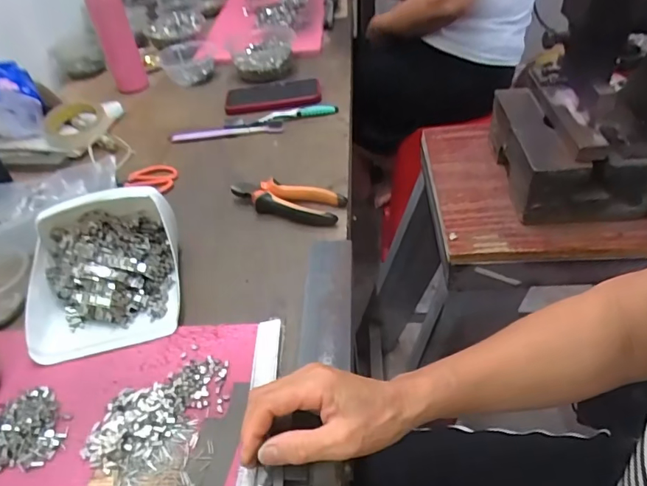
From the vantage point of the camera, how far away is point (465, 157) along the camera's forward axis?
72.3cm

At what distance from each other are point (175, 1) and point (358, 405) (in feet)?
3.928

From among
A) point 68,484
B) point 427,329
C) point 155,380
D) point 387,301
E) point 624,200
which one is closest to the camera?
point 68,484

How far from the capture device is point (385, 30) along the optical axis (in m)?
1.218

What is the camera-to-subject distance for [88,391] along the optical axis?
425 mm

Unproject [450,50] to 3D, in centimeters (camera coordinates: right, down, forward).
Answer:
(30.4, -46.1, 116.9)

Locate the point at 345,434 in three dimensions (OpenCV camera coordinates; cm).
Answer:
(1.5, 13.1, 32.1)

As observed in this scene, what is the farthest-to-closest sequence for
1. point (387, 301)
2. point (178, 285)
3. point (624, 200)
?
1. point (387, 301)
2. point (624, 200)
3. point (178, 285)

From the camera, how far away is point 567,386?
1.260 feet

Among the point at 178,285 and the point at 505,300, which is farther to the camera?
the point at 505,300

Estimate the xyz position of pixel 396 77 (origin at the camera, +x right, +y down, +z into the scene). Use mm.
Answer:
(178, -406, 1194)

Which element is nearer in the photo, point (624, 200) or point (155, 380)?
point (155, 380)

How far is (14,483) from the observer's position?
1.202 ft

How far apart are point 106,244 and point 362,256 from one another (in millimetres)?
1230

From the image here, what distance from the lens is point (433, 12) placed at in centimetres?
105.3

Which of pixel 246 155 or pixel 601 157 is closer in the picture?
pixel 601 157

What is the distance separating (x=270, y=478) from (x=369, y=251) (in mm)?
1365

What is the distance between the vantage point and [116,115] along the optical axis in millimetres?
870

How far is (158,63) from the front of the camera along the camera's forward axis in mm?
1027

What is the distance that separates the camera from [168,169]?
70.4cm

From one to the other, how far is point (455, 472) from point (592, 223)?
33.3cm

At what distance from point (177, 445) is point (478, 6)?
1078 millimetres

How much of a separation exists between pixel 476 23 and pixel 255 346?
3.168 feet
